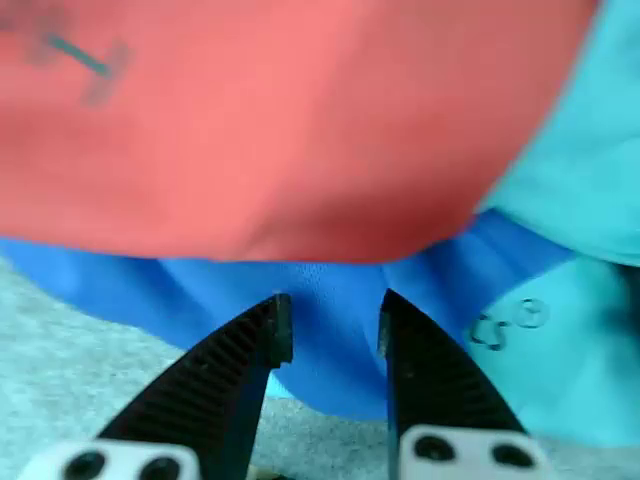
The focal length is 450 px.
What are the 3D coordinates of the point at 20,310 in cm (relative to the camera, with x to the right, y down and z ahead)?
(-12.0, 3.2, 19.1)

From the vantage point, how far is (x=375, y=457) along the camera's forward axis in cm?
23.6

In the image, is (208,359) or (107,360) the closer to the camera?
(208,359)

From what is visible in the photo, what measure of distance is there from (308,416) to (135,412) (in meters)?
0.155

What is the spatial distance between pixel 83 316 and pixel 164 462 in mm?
140

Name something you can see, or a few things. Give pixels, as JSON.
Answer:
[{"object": "blue shirt", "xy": [330, 301]}, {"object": "brightly lit red shirt", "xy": [301, 120]}]

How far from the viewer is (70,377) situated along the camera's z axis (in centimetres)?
20.8

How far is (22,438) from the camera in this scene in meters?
0.234

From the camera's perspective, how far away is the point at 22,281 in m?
0.186

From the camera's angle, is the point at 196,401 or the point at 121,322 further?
the point at 121,322

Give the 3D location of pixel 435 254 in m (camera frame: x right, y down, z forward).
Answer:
(0.047, 0.007, 0.167)

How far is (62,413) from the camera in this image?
0.224m

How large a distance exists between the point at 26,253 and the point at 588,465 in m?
0.289

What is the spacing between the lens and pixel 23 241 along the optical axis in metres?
0.172

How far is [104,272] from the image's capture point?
17.9 cm

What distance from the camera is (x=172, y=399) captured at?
0.292 ft
